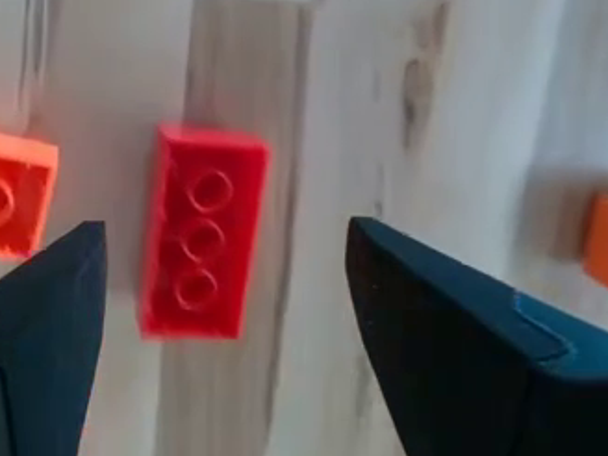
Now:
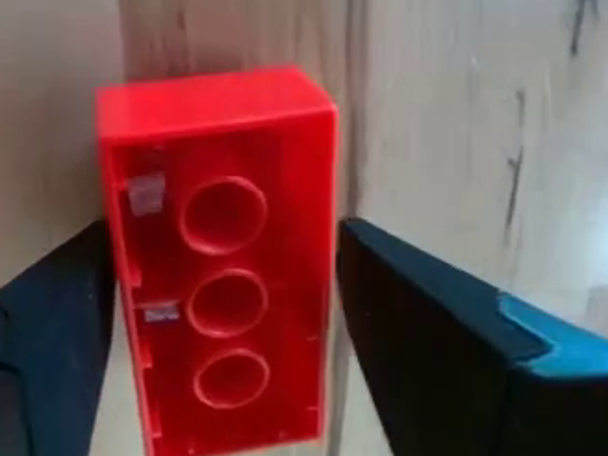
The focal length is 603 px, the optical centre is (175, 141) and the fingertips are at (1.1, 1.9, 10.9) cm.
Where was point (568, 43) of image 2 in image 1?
[402, 142]
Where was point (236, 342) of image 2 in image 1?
[203, 265]
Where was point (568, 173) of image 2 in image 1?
[407, 217]
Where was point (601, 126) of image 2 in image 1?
[424, 192]
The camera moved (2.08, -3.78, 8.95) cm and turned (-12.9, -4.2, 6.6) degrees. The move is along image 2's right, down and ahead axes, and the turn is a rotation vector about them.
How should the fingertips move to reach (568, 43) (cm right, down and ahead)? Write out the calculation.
Match in image 1: (402, 142)
Lens distortion: small
Corrected for the turn = (402, 142) rotated by (12.9, 4.2, -6.6) degrees = (452, -29)
Disparity in x = 452 - 568 = -116 px
Pixels from centre = 452 - 175 = 277 px
Depth = (focal length * move right - pixels from centre * move ahead) / disparity = (603 * 2.08 - 277 * 8.95) / (-116) = (1254.24 - 2479.15) / (-116) = -1224.91 / (-116) = 10.6 cm
Right of the camera = (x - centre x) * depth / focal length = (568 - 175) * 10.6 / 603 = 6.9 cm
Down from the camera = (y - centre y) * depth / focal length = (43 - 141) * 10.6 / 603 = -1.7 cm
From the fingertips = (right, down, depth) - fingertips = (6.9, -1.7, 10.6) - (1.1, 1.9, 10.9) = (5.8, -3.6, -0.3) cm
Would closing now pinch that exact spot? no
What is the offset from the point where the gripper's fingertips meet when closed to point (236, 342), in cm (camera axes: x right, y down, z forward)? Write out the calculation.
Match in image 1: (203, 265)
Lens distortion: small
Corrected for the turn = (203, 265) rotated by (12.9, 4.2, -6.6) degrees = (253, 122)
Disparity in y = 122 - 342 = -220 px
Pixels from centre = 122 - 141 = -19 px
Depth = (focal length * move down - pixels from centre * move ahead) / disparity = (603 * (-3.78) - (-19) * 8.95) / (-220) = (-2279.34 - (-170.05)) / (-220) = -2109.29 / (-220) = 9.6 cm
Right of the camera = (x - centre x) * depth / focal length = (236 - 175) * 9.6 / 603 = 1.0 cm
Down from the camera = (y - centre y) * depth / focal length = (342 - 141) * 9.6 / 603 = 3.2 cm
From the fingertips = (right, down, depth) - fingertips = (1.0, 3.2, 9.6) - (1.1, 1.9, 10.9) = (-0.1, 1.3, -1.3) cm
Would closing now pinch that exact spot? yes
